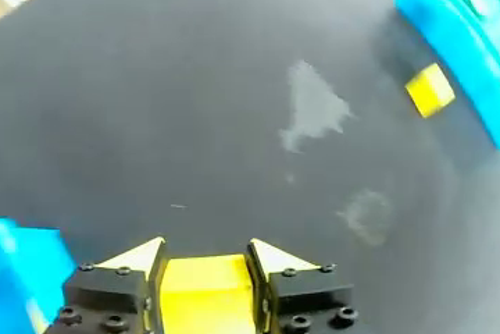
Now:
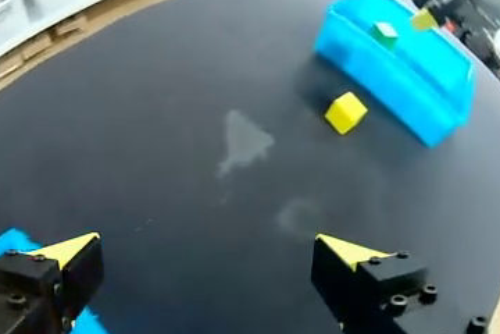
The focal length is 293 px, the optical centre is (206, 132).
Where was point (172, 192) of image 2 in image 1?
[218, 168]
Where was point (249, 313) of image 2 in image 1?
hidden
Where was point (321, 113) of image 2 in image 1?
[402, 84]
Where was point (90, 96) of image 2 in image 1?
[115, 28]
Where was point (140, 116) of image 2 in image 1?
[181, 58]
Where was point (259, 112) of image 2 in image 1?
[333, 70]
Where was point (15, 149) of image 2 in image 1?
[14, 95]
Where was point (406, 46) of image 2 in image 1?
[484, 24]
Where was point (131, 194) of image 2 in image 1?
[161, 166]
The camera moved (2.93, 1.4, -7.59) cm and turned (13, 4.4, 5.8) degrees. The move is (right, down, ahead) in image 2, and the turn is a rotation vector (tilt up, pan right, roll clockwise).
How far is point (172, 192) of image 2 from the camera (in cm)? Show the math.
In image 1: (218, 168)
Lens distortion: small
Without the rotation = (218, 168) rotated by (-13, -4.4, -5.8) degrees = (203, 238)
Shift in y = 238 − 192 = 46 px
Pixels from centre = 238 − 132 = 106 px
Depth = (focal length × move down − pixels from centre × move ahead) / shift = (293 × 1.4 − 106 × (-7.59)) / 46 = (410.2 − (-804.54)) / 46 = 1214.74 / 46 = 26.4 cm
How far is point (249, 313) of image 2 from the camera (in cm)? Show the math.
In image 1: hidden, so can't triangulate
Estimated depth ≈ 21.5 cm
